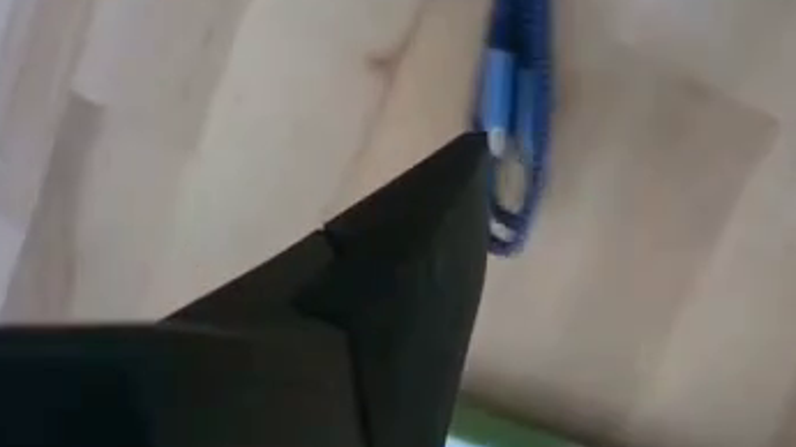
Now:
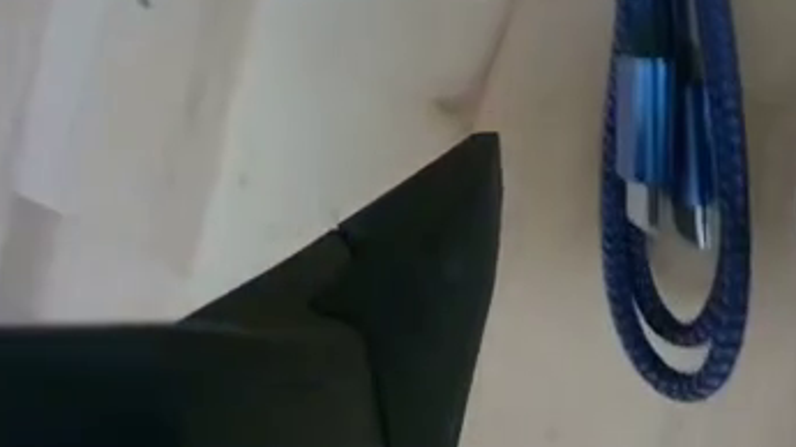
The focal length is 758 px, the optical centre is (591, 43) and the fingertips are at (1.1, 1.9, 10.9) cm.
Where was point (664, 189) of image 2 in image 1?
[507, 132]
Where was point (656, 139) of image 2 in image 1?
[502, 100]
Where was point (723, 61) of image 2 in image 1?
[544, 56]
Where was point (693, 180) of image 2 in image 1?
[521, 127]
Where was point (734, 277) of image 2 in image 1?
[534, 186]
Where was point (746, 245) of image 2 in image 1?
[540, 166]
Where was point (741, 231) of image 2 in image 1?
[538, 157]
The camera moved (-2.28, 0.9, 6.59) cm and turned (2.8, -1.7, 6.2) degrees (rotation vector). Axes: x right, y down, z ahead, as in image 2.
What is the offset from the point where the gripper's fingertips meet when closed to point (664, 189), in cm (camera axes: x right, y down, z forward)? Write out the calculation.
Match in image 1: (507, 132)
Lens distortion: small
Corrected for the turn = (507, 132) rotated by (-2.8, 1.7, -6.2) degrees = (541, 177)
Shift in x = 541 − 664 = -123 px
Pixels from centre = 541 − 591 = -50 px
Depth = (focal length × move right − pixels from centre × move ahead) ÷ shift = (758 × (-2.28) − (-50) × 6.59) ÷ (-123) = (-1728.24 − (-329.5)) ÷ (-123) = -1398.74 ÷ (-123) = 11.4 cm
Right of the camera = (x − centre x) × depth ÷ focal length = (664 − 591) × 11.4 ÷ 758 = 1.1 cm
Down from the camera = (y − centre y) × depth ÷ focal length = (189 − 43) × 11.4 ÷ 758 = 2.2 cm
Offset = (right, down, depth) − fingertips = (1.1, 2.2, 11.4) − (1.1, 1.9, 10.9) = (0.0, 0.3, 0.5) cm
Between the fingers? yes
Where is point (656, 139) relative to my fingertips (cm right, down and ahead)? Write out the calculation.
Match in image 1: (502, 100)
Lens distortion: small
Corrected for the turn = (502, 100) rotated by (-2.8, 1.7, -6.2) degrees = (533, 145)
Shift in x = 533 − 656 = -123 px
Pixels from centre = 533 − 591 = -58 px
Depth = (focal length × move right − pixels from centre × move ahead) ÷ shift = (758 × (-2.28) − (-58) × 6.59) ÷ (-123) = (-1728.24 − (-382.22)) ÷ (-123) = -1346.02 ÷ (-123) = 10.9 cm
Right of the camera = (x − centre x) × depth ÷ focal length = (656 − 591) × 10.9 ÷ 758 = 0.9 cm
Down from the camera = (y − centre y) × depth ÷ focal length = (139 − 43) × 10.9 ÷ 758 = 1.4 cm
Offset = (right, down, depth) − fingertips = (0.9, 1.4, 10.9) − (1.1, 1.9, 10.9) = (-0.2, -0.5, 0.0) cm
Between the fingers? yes
